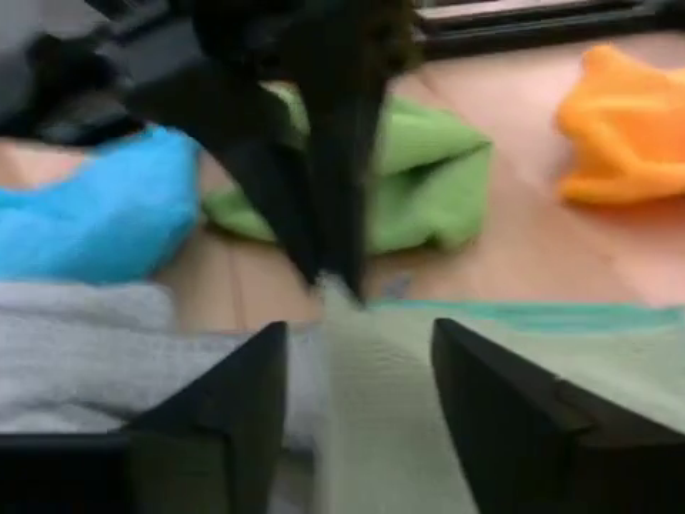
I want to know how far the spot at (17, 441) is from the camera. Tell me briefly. The spot at (17, 441) appears at a camera distance of 0.034 meters.
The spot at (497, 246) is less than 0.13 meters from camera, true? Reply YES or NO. NO
